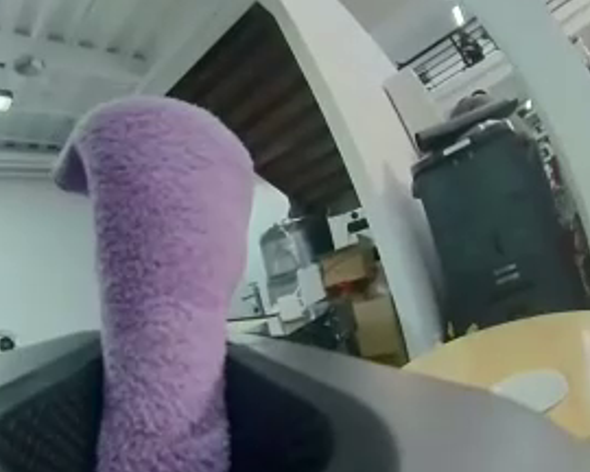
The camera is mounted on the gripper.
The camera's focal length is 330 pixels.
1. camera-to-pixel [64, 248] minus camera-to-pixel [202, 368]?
It's 237.9 cm deeper.
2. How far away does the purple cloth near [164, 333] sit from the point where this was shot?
It's about 8.1 cm away.
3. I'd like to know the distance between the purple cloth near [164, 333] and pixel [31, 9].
221.1 cm or so.
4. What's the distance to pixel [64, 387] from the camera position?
6.5 cm from the camera.
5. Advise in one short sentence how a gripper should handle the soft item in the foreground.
Pinch the fabric firmly and lift it slowly, since it is soft and will fold and droop.
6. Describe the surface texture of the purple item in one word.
Fuzzy
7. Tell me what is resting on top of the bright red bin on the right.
The bin on the right is dark, nearly black, rather than bright red, and some dark items are resting on its lid.
